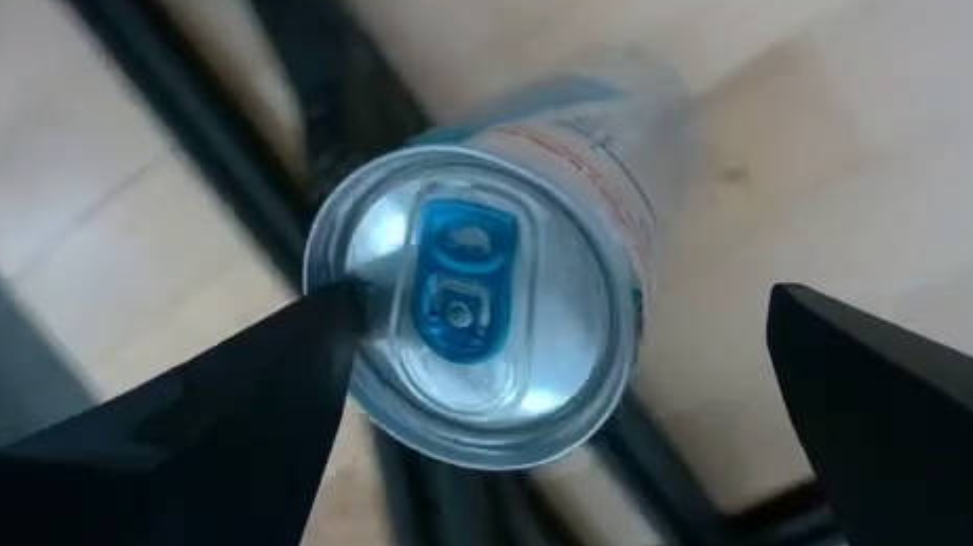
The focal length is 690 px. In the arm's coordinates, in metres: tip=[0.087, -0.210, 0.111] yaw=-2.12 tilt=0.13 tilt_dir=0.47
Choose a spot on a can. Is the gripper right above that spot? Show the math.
Can: pixel (494, 226)
Going straight down, the gripper lands at: (556, 311)
Gap right in the image: about -0.009 m
Gap up in the image: about 0.015 m
Image right, in the arm's axes = (cos(yaw), sin(yaw)) = (cos(-2.12), sin(-2.12)) = (-0.522, -0.853)
Image up, in the arm's axes = (-sin(yaw), cos(yaw)) = (0.853, -0.522)
Move = gap right * image right + gap up * image up = -0.009 * (-0.522, -0.853) + 0.015 * (0.853, -0.522) = (0.017, 0.000) m
Target = tip + move = (0.087, -0.210) + (0.017, 0.000) = (0.104, -0.210) m
Distance to move = sqrt(0.017^2 + 0.000^2) = 0.017 m
Lined up (within 0.02 m)? 0.017 < 0.02, so yes
